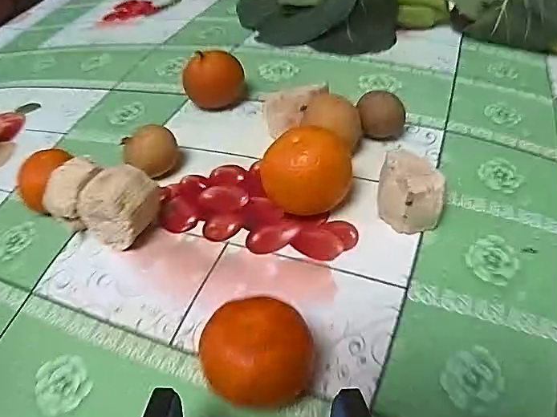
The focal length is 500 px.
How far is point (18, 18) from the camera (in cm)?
43.9
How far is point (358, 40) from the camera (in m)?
0.279
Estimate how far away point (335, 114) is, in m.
0.194
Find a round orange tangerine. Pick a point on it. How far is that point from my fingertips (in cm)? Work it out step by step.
Where the fingertips would meet: pixel (252, 416), depth ~ 12.9 cm
Round orange tangerine: pixel (257, 349), depth ~ 13.0 cm
Forward = object depth - fingertip depth = 13.0 - 12.9 = 0.1 cm
Right of the fingertips ~ 0.1 cm
Down from the fingertips ~ -1.8 cm
Distance = sqrt(forward**2 + right**2 + down**2) = sqrt(0.1**2 + 0.1**2 + (-1.8)**2) = 1.8 cm
